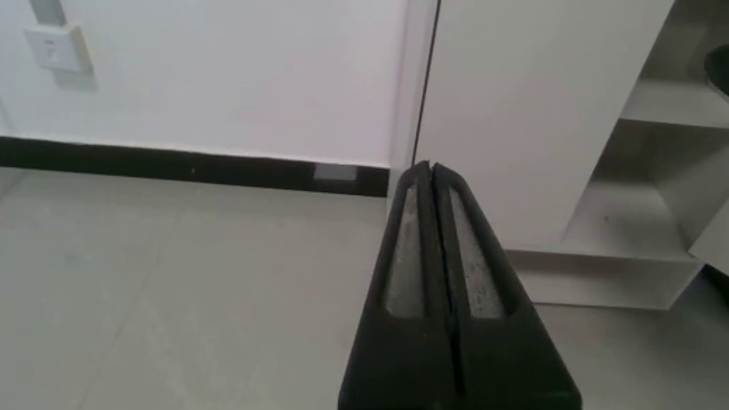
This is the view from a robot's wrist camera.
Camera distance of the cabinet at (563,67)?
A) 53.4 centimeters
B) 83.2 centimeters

A

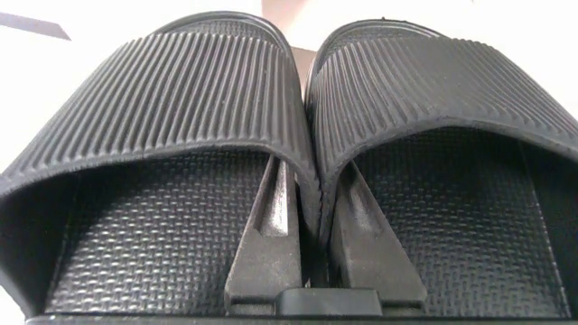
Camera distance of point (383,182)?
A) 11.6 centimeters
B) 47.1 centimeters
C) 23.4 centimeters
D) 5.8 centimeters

A

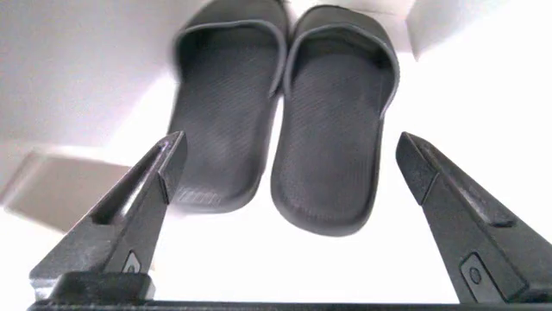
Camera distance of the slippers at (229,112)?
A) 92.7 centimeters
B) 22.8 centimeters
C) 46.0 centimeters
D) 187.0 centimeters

B

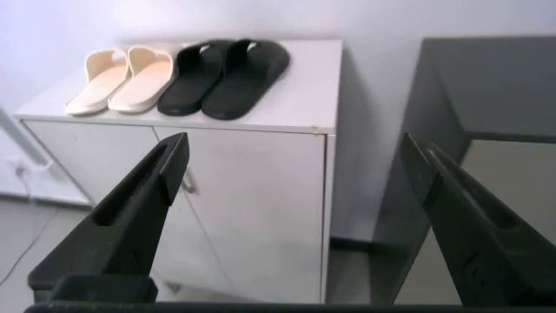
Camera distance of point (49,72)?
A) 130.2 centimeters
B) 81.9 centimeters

B

